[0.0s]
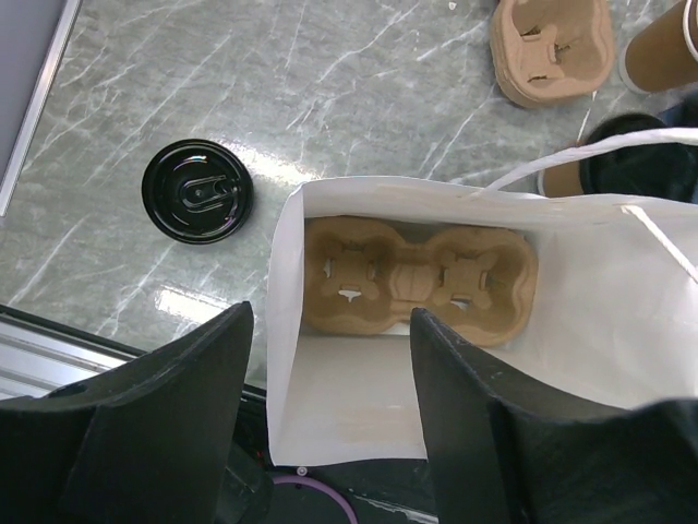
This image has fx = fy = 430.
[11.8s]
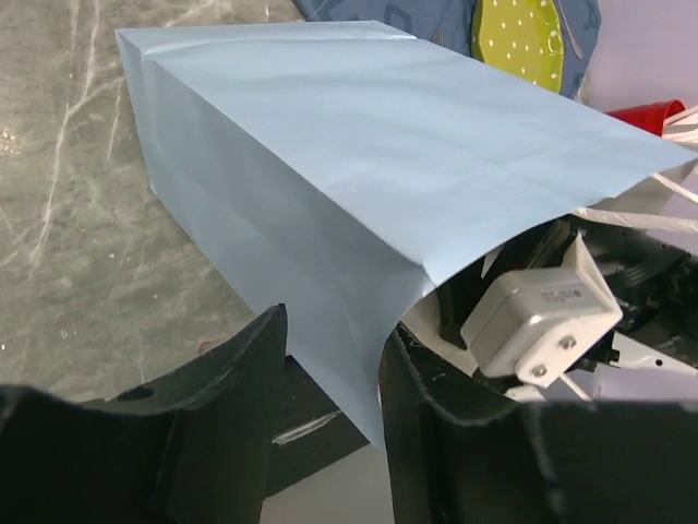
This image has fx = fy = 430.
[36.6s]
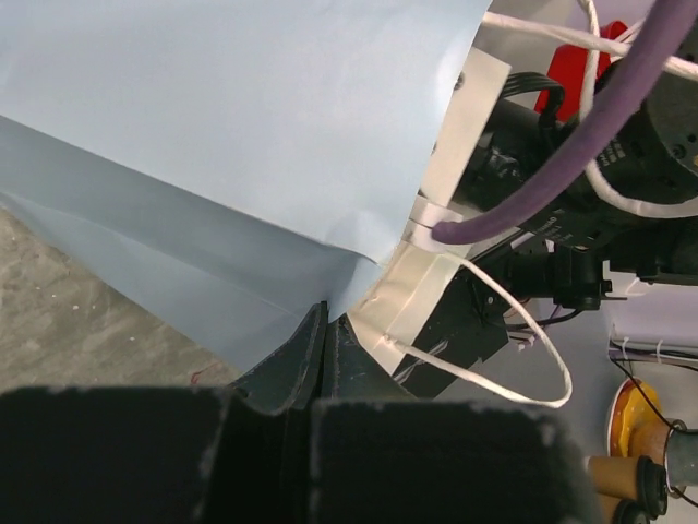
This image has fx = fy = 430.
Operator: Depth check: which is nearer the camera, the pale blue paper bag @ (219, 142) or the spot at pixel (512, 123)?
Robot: pale blue paper bag @ (219, 142)
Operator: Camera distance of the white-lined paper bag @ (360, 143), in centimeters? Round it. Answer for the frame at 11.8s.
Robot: 16
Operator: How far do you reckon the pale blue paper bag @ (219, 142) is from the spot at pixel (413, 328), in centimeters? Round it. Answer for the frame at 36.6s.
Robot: 15
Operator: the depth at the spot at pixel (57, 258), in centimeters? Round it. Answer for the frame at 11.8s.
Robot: 29
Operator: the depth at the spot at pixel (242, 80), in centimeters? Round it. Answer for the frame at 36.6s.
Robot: 15
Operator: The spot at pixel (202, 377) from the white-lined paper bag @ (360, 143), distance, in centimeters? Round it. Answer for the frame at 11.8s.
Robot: 11
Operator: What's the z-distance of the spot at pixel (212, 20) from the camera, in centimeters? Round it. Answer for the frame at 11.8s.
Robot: 34
